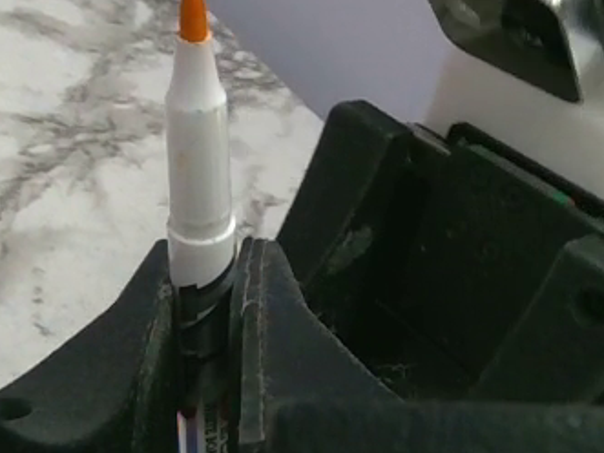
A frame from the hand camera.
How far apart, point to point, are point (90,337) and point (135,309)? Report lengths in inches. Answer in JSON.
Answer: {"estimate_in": 0.4}
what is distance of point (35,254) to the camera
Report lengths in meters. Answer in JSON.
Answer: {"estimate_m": 0.442}
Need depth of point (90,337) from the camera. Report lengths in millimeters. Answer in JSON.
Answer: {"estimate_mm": 96}
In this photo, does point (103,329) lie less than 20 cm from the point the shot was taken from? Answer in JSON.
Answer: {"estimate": true}
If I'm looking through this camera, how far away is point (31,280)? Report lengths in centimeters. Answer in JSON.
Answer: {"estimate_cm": 43.1}
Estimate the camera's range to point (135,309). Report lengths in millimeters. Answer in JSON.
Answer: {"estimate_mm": 105}
